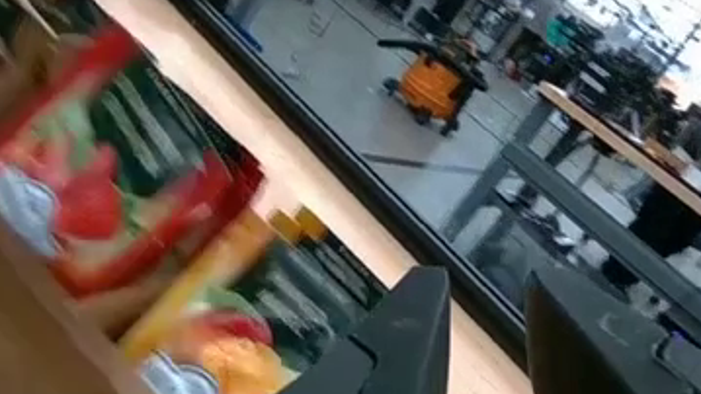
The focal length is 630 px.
which nearer the point at 276,369 vs the point at 686,221:
The point at 276,369
the point at 498,51 depth estimate:
4.158 m
the point at 432,248 distance from viewpoint:
0.435 m
the point at 274,246 depth estimate:
0.214 m
the point at 528,151 camera depth:
2.739 m
viewer distance to the point at 192,387:
0.189 m
the point at 276,369 → the point at 274,246 length:
0.040 m
